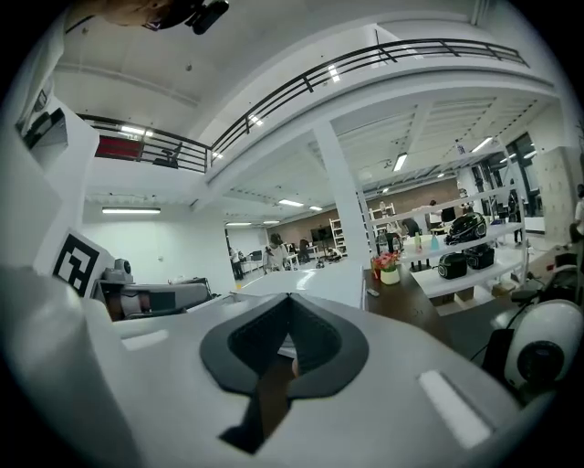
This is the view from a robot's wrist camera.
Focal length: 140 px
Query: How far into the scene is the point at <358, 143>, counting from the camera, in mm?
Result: roughly 2034 millimetres
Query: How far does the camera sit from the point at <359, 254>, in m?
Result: roughly 1.170 metres
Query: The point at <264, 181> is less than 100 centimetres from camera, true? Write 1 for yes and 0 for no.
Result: 0
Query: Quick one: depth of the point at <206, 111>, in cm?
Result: roughly 254.3 centimetres
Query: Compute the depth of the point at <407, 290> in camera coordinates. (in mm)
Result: roughly 541 millimetres
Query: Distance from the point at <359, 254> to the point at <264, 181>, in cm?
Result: roughly 252.4 centimetres
